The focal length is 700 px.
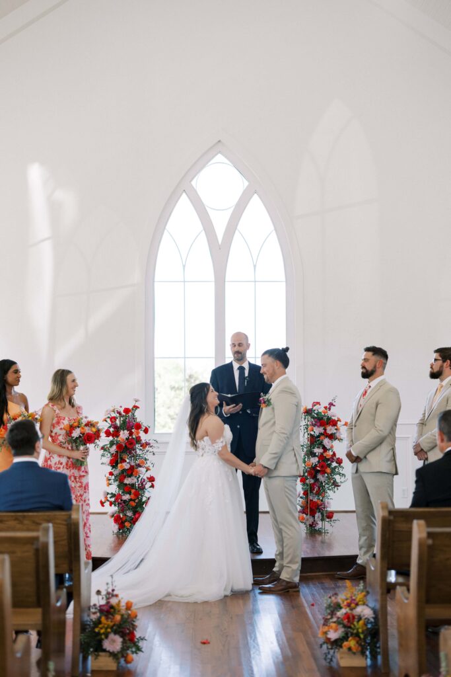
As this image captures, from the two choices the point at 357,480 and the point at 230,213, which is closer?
the point at 357,480

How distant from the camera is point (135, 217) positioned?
27.2 ft

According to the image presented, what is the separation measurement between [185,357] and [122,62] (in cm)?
362

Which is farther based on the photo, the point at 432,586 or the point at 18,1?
the point at 18,1

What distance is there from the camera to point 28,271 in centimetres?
822

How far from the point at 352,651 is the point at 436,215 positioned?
19.4 ft

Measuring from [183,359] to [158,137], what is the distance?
2.69 m

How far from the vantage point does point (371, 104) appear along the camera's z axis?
841cm

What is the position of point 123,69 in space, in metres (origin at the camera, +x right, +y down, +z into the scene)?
(-1.22, -3.22, 8.33)

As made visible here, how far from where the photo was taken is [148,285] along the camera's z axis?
8383mm

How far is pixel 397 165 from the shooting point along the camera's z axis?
27.5 ft

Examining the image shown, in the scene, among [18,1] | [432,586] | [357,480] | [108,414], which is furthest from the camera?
[18,1]

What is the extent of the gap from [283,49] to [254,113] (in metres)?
0.86

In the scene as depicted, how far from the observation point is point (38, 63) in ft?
27.3

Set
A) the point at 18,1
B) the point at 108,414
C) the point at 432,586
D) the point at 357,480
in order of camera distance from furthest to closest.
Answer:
1. the point at 18,1
2. the point at 108,414
3. the point at 357,480
4. the point at 432,586

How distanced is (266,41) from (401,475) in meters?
5.42

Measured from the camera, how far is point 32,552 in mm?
2969

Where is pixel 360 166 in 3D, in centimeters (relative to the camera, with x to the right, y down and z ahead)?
(163, -207, 838)

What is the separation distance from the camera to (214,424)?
17.5 ft

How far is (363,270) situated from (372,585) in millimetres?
5023

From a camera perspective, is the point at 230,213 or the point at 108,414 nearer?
the point at 108,414

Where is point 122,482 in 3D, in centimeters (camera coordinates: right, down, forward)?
(-97, 135, 655)

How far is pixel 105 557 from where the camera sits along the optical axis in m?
5.81
